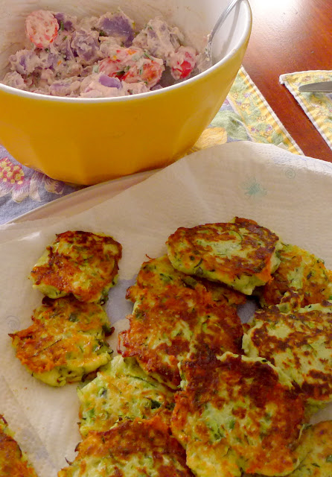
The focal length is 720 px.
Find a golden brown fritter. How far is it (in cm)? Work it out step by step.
Position in the image: (237, 417)
Edges: (183, 382), (298, 460)
Apparent size = √((298 - 183)² + (460 - 382)²) = 139 px
Actual size ≈ 8.1 cm
Distance = focal length · actual size / apparent size = 720 · 8.1 / 139 = 42.0 cm
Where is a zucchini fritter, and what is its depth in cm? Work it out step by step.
Position in the image: (176, 320)
Edges: (127, 294), (240, 352)
Apparent size = √((240 - 127)² + (352 - 294)²) = 127 px
Actual size ≈ 8.1 cm
Distance = focal length · actual size / apparent size = 720 · 8.1 / 127 = 45.9 cm
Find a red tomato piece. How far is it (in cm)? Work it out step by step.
Position in the image: (144, 73)
Edges: (121, 78), (163, 70)
Apparent size = √((163 - 121)² + (78 - 70)²) = 43 px
Actual size ≈ 3.1 cm
Distance = focal length · actual size / apparent size = 720 · 3.1 / 43 = 51.9 cm
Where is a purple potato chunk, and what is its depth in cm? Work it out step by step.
Position in the image: (117, 27)
Edges: (100, 18), (133, 36)
Apparent size = √((133 - 100)² + (36 - 18)²) = 38 px
Actual size ≈ 2.9 cm
Distance = focal length · actual size / apparent size = 720 · 2.9 / 38 = 54.9 cm
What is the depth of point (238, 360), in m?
0.43
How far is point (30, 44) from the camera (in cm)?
54.5
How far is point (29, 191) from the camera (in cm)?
55.9
